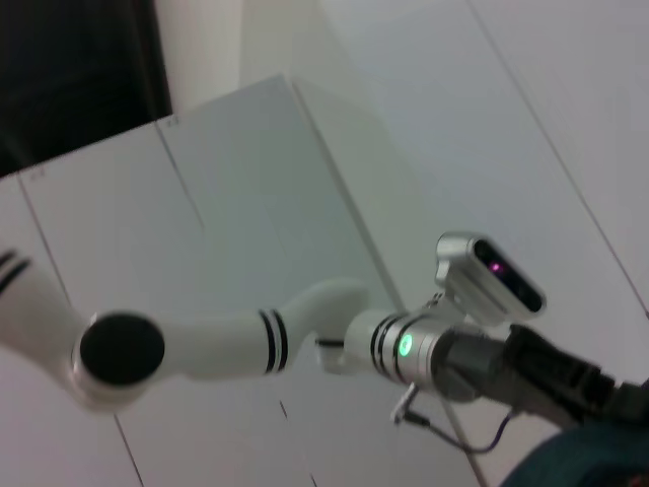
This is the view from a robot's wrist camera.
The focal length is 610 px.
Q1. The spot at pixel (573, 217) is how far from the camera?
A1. 79.2 cm.

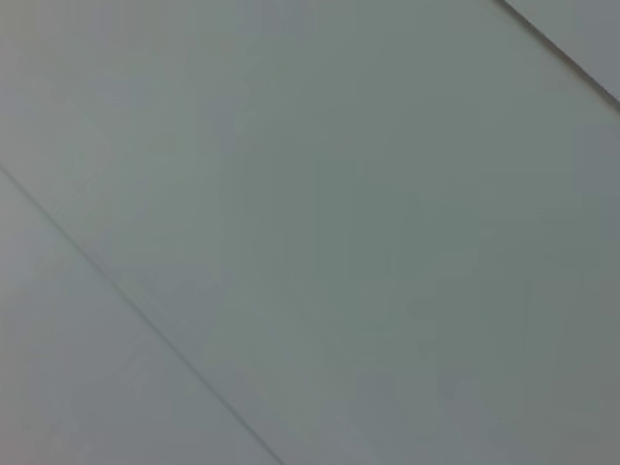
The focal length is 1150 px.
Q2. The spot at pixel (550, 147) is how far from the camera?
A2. 47.8 cm.

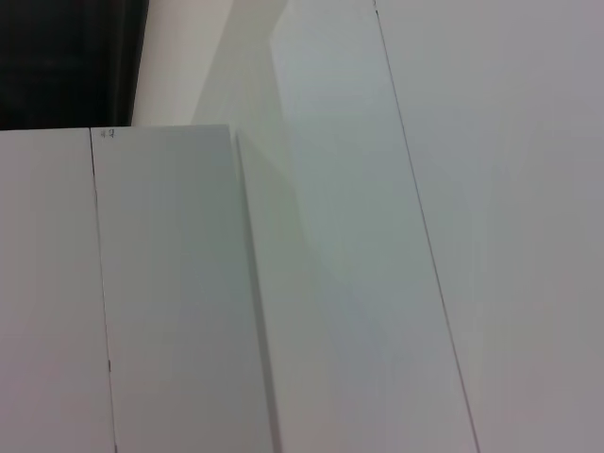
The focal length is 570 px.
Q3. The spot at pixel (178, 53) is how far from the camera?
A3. 211.3 cm.

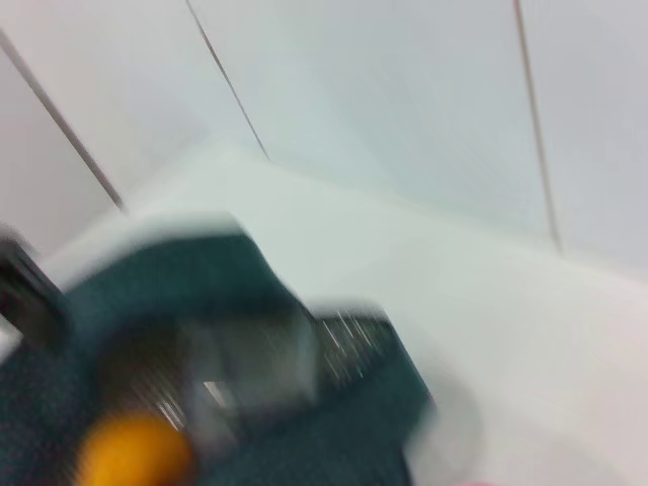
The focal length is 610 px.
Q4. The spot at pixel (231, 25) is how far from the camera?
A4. 58.9 cm.

